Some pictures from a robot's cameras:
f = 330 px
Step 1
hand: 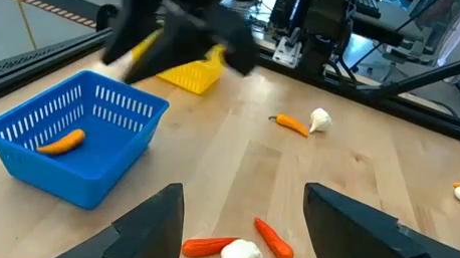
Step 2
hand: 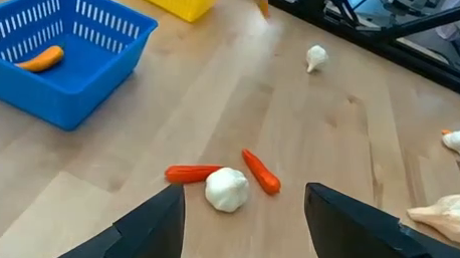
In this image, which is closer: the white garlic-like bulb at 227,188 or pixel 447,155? the white garlic-like bulb at 227,188
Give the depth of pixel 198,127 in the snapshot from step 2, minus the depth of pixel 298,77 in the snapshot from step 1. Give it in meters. -0.360 m
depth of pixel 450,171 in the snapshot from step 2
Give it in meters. around 0.450 m
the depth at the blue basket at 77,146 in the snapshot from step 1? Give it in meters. around 0.350 m
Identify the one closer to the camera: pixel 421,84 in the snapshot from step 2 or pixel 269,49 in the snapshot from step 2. pixel 269,49 in the snapshot from step 2
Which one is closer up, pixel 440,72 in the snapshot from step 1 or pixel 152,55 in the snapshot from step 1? pixel 152,55 in the snapshot from step 1
